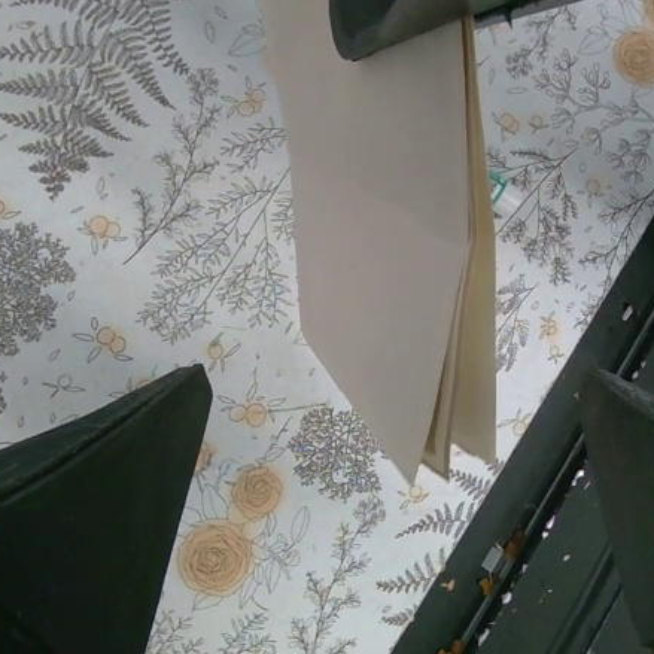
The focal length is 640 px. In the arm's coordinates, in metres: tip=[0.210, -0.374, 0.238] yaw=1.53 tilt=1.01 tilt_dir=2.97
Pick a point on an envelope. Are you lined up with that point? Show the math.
Envelope: at (382, 113)
Going straight down, the gripper lands at: (371, 383)
Gap right in the image ≈ -0.004 m
Gap up in the image ≈ 0.062 m
Image right, in the arm's axes = (cos(yaw), sin(yaw)) = (cos(1.53), sin(1.53)) = (0.041, 0.999)
Image up, in the arm's axes = (-sin(yaw), cos(yaw)) = (-0.999, 0.041)
Move = gap right * image right + gap up * image up = -0.004 * (0.041, 0.999) + 0.062 * (-0.999, 0.041) = (-0.062, -0.001) m
New position = tip + move = (0.210, -0.374) + (-0.062, -0.001) = (0.148, -0.375) m
Length of the move = sqrt((-0.062)^2 + (-0.001)^2) = 0.062 m
Lined up (within 0.02 m)? 0.062 >= 0.02, so no
